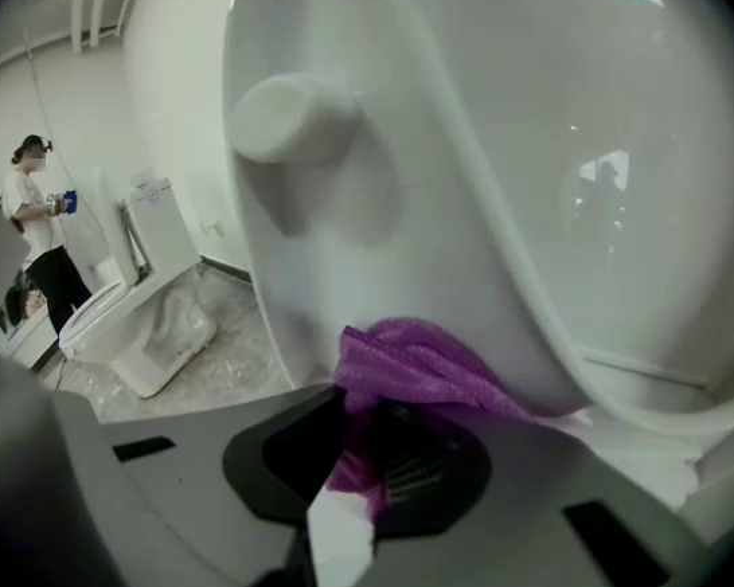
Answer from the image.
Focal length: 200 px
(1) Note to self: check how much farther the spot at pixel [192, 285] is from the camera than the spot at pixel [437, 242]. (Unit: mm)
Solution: roughly 708mm
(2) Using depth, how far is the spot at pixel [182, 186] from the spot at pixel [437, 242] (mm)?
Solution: roughly 1703mm
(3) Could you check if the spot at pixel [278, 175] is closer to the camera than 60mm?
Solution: no
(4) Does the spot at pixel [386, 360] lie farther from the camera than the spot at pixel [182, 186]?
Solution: no
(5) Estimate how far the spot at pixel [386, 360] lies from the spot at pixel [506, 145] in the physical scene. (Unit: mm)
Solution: roughly 114mm
